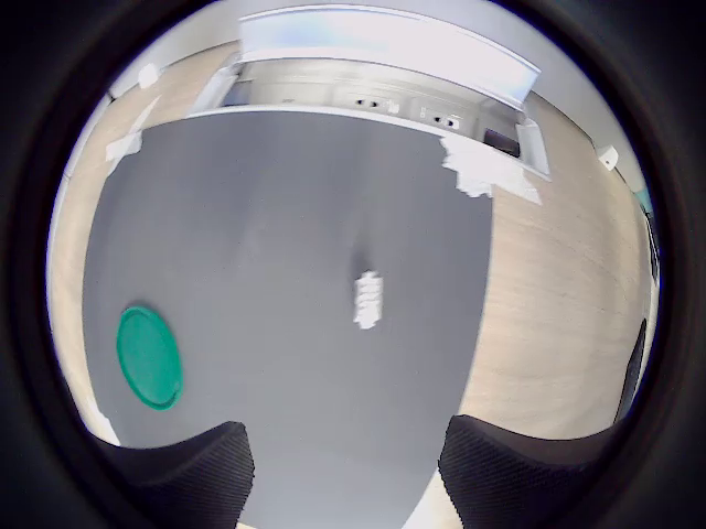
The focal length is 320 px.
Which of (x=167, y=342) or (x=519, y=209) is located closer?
(x=167, y=342)

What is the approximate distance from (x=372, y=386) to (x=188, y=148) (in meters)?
0.230

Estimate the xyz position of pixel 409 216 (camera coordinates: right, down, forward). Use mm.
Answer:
(34, -36, 197)

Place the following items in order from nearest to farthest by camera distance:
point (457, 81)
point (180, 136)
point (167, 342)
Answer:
point (167, 342), point (180, 136), point (457, 81)

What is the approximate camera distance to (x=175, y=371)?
0.174 metres

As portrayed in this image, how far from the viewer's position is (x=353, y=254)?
193mm

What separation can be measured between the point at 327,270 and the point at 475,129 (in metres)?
0.179

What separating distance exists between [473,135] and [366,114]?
9.5 cm

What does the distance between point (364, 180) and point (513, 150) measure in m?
0.146

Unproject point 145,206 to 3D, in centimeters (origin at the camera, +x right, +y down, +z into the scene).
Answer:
(-17.8, -5.6, 18.9)

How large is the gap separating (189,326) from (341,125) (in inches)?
7.06

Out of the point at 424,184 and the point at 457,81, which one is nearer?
the point at 424,184

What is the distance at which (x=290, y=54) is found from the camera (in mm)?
225

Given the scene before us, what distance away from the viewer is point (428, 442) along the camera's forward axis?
0.590ft

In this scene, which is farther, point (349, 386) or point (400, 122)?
point (400, 122)

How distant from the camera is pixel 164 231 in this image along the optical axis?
18.8cm

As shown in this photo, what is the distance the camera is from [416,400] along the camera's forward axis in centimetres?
18.4

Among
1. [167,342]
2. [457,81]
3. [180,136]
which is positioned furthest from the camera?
[457,81]

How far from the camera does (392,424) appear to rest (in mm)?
181

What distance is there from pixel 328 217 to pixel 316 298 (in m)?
0.050

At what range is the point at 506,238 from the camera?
0.199 meters

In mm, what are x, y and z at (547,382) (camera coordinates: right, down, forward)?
(160, 92, 188)

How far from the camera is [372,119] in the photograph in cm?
20.4
